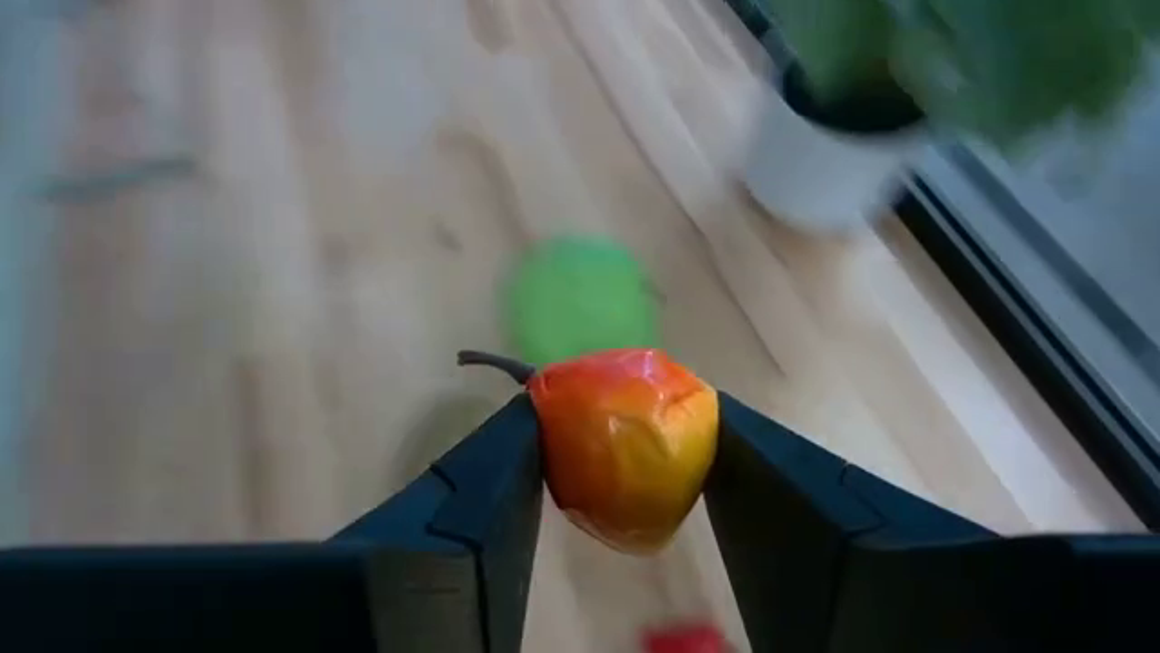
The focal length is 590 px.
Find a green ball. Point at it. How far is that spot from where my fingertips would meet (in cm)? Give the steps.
Where the fingertips would meet: at (633, 424), depth: about 10.9 cm
Green ball: at (582, 305), depth: about 25.3 cm
Ahead = object depth - fingertip depth = 25.3 - 10.9 = 14.4 cm
Right of the fingertips: about -0.8 cm
Down from the fingertips: about -2.6 cm
Distance = sqrt(ahead^2 + right^2 + down^2) = sqrt(14.4^2 + (-0.8)^2 + (-2.6)^2) = 14.7 cm
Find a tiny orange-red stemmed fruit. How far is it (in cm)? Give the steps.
Pixel: (626, 409)
Opposite edges: (587, 355), (591, 534)
Apparent size = sqrt((591 - 587)^2 + (534 - 355)^2) = 179 px
Real size: about 2.8 cm
Distance from the camera = focal length * real size / apparent size = 590 * 2.8 / 179 = 9.2 cm
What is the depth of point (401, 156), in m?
0.391
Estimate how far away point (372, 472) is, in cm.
28.6
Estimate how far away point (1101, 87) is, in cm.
18.7
